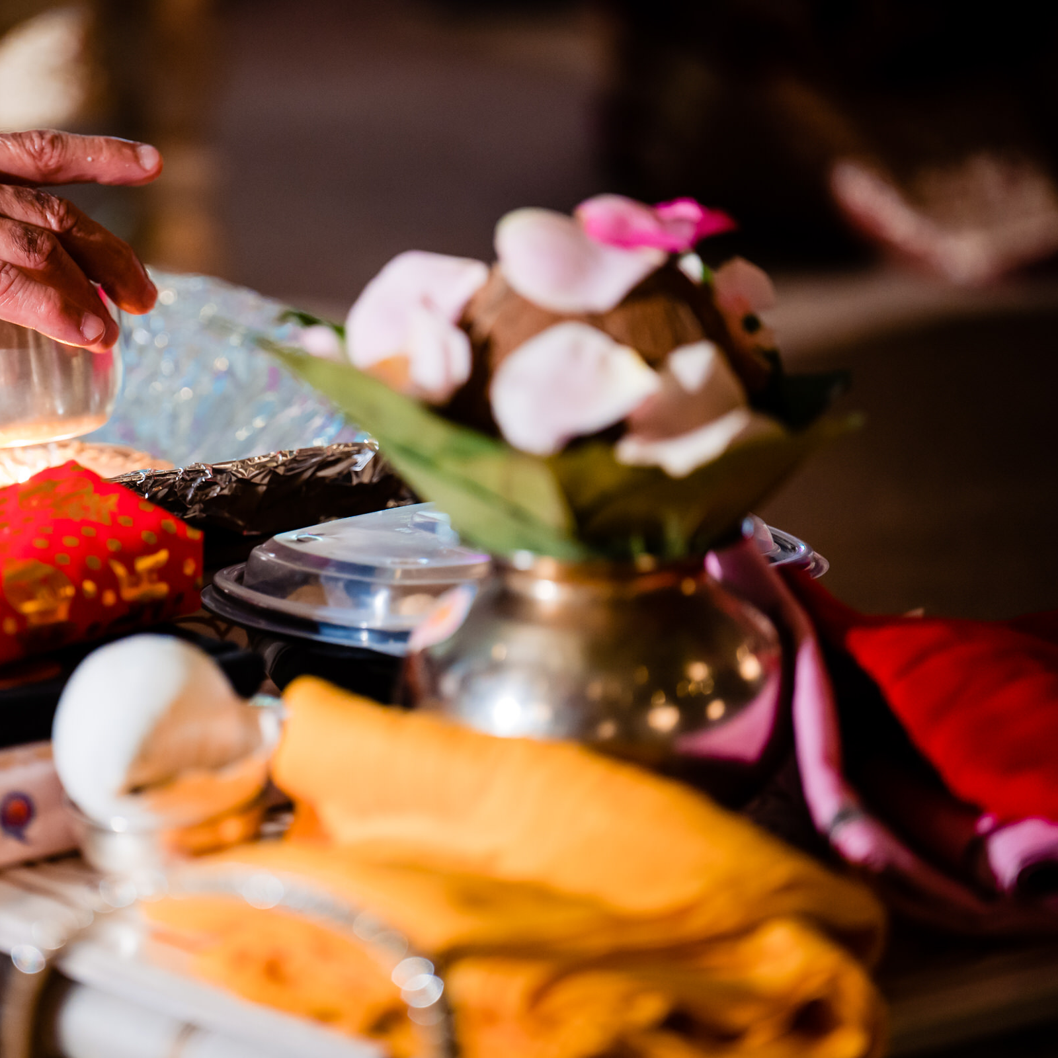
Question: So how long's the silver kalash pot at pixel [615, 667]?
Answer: About 5.2 inches

